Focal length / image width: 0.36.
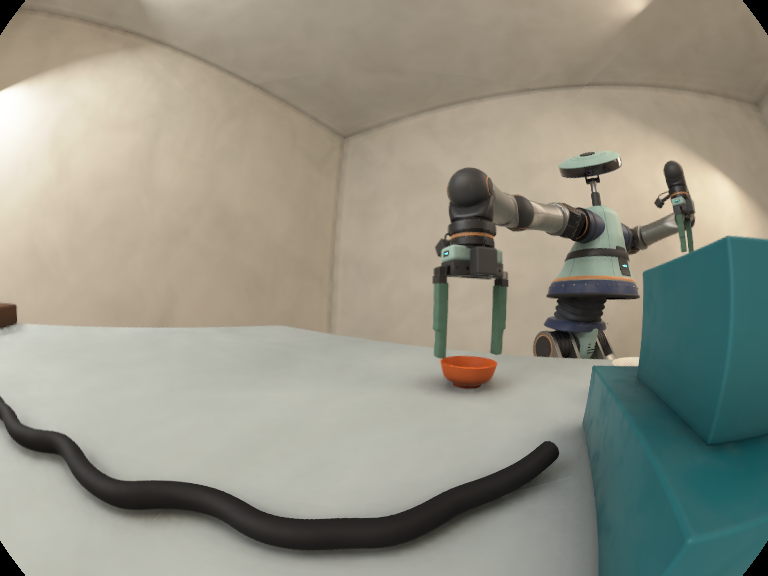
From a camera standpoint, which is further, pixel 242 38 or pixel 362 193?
pixel 362 193

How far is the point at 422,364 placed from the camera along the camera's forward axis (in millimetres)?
487

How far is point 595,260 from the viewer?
2.338 ft

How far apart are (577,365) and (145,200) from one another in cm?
206.7

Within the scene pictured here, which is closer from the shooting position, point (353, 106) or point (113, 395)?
point (113, 395)

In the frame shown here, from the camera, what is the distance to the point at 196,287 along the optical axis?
151.5 cm

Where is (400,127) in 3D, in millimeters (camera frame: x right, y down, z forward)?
(155, -1503, 2297)

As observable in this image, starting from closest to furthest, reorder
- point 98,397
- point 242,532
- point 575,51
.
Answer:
1. point 242,532
2. point 98,397
3. point 575,51

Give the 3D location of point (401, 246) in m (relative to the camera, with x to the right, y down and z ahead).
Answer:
(0.142, -0.336, 2.223)

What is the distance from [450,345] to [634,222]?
1.59 m

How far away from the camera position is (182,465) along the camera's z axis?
4.69 inches

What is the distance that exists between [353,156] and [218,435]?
2828 mm

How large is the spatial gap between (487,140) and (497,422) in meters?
2.17

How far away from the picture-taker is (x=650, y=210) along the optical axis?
1.17 metres

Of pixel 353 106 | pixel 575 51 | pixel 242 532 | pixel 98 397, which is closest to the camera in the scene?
pixel 242 532

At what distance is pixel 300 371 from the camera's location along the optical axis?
1.301ft

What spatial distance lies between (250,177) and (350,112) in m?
1.13

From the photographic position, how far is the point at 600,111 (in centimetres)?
132.0

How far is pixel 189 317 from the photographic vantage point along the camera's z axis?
1.47 m

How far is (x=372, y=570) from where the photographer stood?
2.84 inches

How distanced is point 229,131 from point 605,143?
107.69 inches

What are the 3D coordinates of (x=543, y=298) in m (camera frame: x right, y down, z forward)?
(1.040, 0.068, 1.603)

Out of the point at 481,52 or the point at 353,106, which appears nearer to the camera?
the point at 481,52
